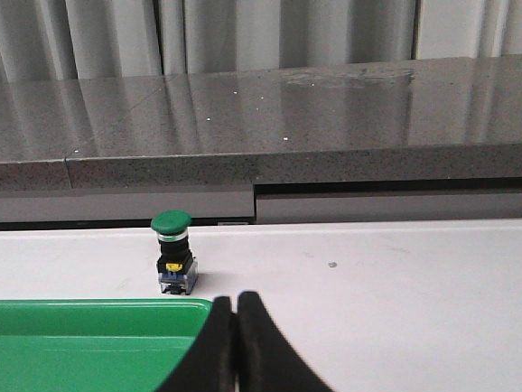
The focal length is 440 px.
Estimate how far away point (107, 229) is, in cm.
57.6
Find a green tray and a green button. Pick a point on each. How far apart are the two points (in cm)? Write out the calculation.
Green tray: pixel (34, 366), depth ≈ 36.6 cm
Green button: pixel (173, 221), depth ≈ 41.8 cm
Offset in the image plane ≈ 15.7 cm
Depth offset = 41.8 − 36.6 = 5.2 cm
Distance = √(offset in the image plane² + depth offset²) = √(15.7² + 5.2²) = 16.5 cm
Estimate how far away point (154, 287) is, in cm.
45.6
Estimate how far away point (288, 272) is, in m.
0.46
